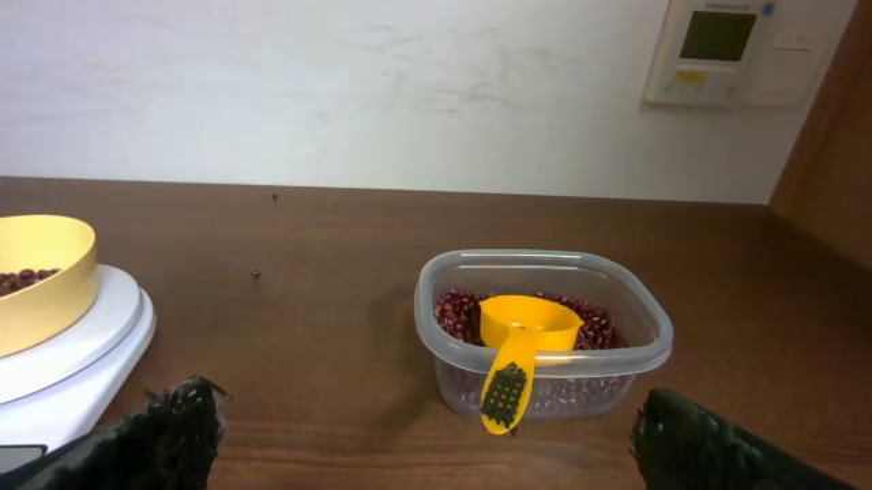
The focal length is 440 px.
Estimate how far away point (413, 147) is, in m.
0.60
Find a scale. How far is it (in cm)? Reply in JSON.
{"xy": [75, 346], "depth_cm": 28.0}
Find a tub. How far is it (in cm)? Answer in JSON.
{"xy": [579, 396], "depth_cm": 27.8}
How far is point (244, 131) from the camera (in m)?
0.57
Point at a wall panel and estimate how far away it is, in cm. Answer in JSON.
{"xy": [720, 49], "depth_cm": 54.6}
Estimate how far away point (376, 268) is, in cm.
44.9
